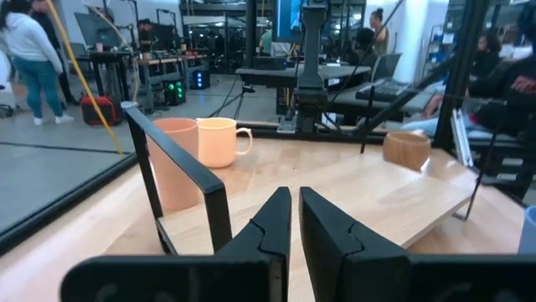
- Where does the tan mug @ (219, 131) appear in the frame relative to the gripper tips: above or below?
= above
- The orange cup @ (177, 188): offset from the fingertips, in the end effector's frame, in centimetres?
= left: 15.1, down: 13.4 and forward: 27.1
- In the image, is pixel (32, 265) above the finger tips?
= nope
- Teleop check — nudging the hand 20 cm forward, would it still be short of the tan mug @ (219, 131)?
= yep
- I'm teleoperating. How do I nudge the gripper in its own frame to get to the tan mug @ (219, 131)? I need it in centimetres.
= left: 11.3, down: 8.6 and forward: 42.1
